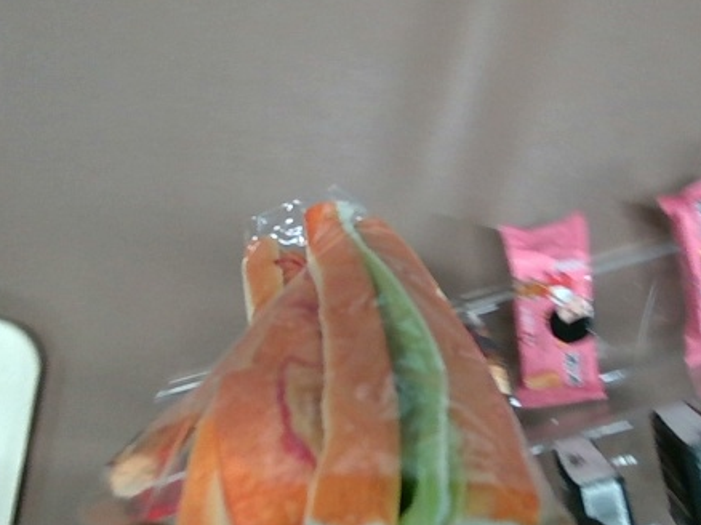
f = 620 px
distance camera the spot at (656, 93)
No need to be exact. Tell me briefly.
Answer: It's about 43 centimetres away.
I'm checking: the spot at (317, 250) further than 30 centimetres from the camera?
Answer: no
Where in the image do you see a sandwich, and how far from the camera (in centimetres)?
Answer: (349, 412), 9 centimetres
